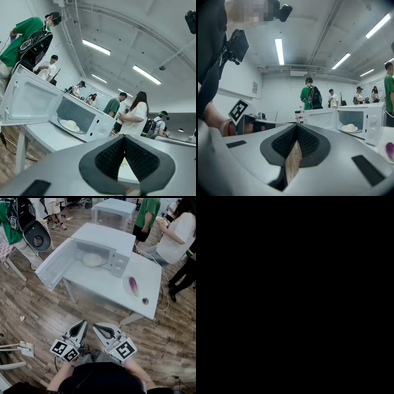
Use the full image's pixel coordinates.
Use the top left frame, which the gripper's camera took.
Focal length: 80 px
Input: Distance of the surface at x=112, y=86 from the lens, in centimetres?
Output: 594.8 cm.
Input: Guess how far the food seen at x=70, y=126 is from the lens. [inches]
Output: 21.8 in.
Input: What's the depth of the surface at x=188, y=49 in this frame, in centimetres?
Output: 99.1 cm.
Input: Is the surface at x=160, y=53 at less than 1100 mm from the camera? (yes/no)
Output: No.
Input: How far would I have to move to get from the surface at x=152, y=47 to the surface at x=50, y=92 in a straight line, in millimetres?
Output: 3082 mm.
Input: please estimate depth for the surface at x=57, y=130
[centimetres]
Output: 53.8 cm.
